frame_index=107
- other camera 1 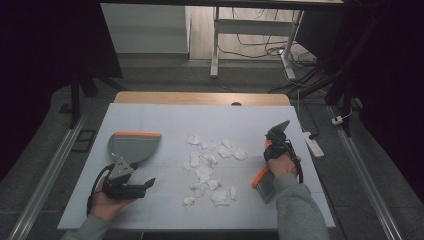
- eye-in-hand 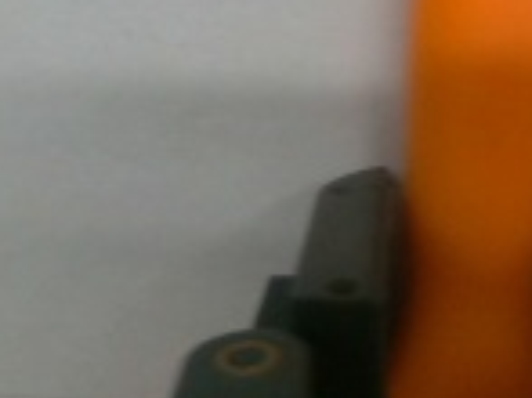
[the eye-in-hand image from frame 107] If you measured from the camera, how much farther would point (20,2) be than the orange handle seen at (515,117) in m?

0.032 m

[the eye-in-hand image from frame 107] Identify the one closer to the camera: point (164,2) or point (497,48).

point (497,48)

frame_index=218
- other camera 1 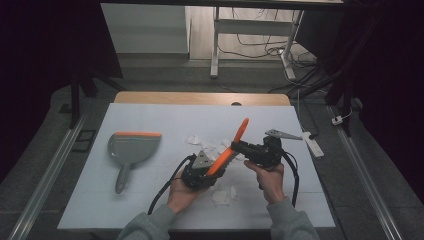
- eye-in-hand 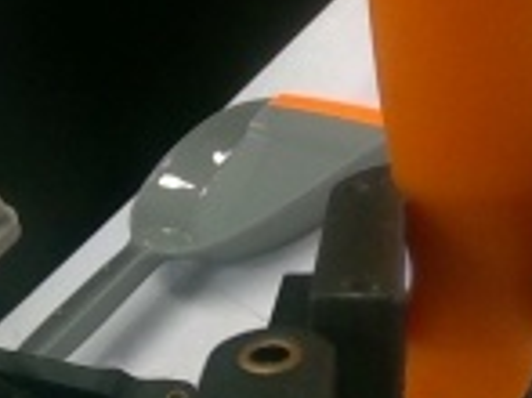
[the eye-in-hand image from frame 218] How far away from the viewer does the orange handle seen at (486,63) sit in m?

0.081 m

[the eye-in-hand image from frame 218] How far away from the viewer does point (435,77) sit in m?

0.084 m

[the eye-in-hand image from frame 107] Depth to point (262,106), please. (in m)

0.108 m

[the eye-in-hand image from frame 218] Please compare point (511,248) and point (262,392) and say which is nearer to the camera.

point (262,392)

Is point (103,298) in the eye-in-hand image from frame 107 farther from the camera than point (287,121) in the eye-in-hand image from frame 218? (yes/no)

no

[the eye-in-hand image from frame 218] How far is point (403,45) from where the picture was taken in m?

0.085 m

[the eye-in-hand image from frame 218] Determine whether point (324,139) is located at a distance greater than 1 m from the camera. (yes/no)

no

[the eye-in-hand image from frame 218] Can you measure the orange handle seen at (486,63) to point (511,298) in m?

0.031 m

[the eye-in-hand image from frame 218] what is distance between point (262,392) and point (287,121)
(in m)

0.466 m

